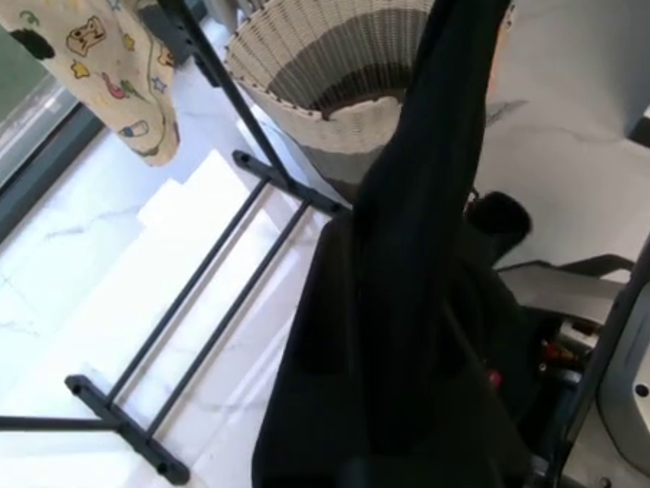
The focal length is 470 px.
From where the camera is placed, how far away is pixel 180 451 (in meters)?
1.06

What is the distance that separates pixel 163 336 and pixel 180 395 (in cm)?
15.8

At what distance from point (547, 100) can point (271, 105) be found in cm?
76.0

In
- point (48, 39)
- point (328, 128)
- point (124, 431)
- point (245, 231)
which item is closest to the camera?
point (48, 39)

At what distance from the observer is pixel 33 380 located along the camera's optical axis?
1.19m

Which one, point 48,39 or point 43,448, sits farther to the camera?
point 43,448

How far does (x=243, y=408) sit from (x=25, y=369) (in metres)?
0.62

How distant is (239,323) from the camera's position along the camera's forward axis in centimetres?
114.7

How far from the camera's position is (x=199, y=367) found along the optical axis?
3.680 ft

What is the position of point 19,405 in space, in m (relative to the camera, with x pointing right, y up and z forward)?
(-0.783, -0.412, 1.173)

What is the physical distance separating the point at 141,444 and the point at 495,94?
121.8 cm

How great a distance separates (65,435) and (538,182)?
1295 millimetres

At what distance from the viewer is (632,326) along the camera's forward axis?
0.31 meters

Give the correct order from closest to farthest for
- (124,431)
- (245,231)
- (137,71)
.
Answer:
(137,71) → (124,431) → (245,231)

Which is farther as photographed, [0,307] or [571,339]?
[0,307]

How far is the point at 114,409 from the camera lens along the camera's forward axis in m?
1.11

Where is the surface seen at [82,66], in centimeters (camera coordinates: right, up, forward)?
(-26.5, 19.3, 50.2)

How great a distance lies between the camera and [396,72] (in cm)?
113.2

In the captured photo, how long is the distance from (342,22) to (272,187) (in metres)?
0.46

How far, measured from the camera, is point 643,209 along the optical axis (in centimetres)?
104.1

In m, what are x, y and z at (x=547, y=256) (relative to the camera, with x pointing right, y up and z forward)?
(0.494, -0.030, 1.050)

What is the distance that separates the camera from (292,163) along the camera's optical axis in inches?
50.41

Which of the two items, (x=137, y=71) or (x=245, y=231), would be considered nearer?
(x=137, y=71)
